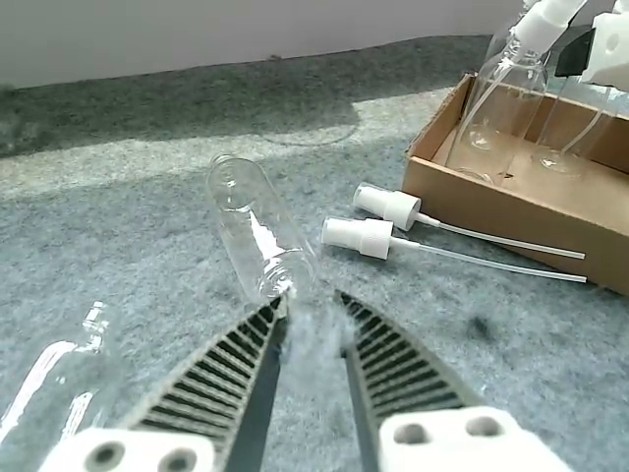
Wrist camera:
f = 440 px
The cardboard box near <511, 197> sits 25.9 cm from the camera.
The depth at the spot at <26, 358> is 21.0 cm.
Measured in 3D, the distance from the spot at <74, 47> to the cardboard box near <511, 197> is 36.8 cm.
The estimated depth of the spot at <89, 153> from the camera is 32.4 cm.
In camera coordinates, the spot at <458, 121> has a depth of 38.9 cm.
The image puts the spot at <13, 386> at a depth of 20.0 cm.
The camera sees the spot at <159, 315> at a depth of 23.2 cm.
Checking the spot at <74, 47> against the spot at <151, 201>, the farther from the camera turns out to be the spot at <74, 47>.
